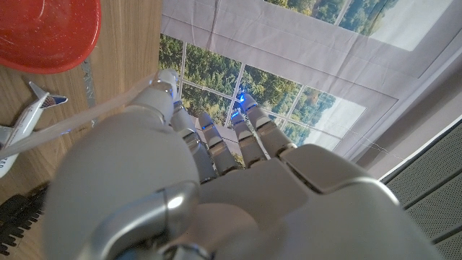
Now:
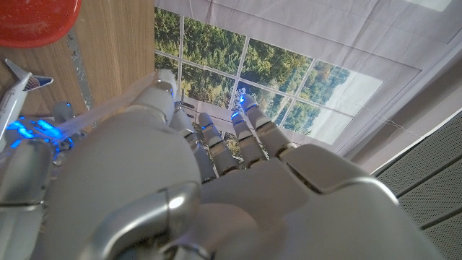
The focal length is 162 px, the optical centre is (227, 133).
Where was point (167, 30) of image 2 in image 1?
[171, 54]
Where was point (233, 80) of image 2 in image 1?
[229, 100]
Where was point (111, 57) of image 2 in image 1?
[118, 77]
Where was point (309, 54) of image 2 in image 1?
[298, 81]
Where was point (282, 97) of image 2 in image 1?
[275, 117]
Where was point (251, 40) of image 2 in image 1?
[246, 66]
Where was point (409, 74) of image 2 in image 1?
[388, 103]
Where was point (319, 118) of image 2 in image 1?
[309, 138]
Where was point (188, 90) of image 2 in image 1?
[187, 107]
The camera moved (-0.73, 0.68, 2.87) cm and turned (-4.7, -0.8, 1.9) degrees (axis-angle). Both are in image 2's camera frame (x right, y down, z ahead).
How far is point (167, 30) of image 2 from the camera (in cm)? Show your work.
Match in image 1: (171, 54)
Lens distortion: small, but non-square pixels can throw off triangulation
Depth ≈ 49.2 cm
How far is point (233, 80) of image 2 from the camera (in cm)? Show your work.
Match in image 1: (229, 100)
Lens distortion: small
With the camera's turn undone = (229, 100) rotated by (4.7, 0.8, -1.9) degrees = (230, 86)
Shift in y = 86 - 80 = 6 px, too small to triangulate
Depth ≈ 53.4 cm
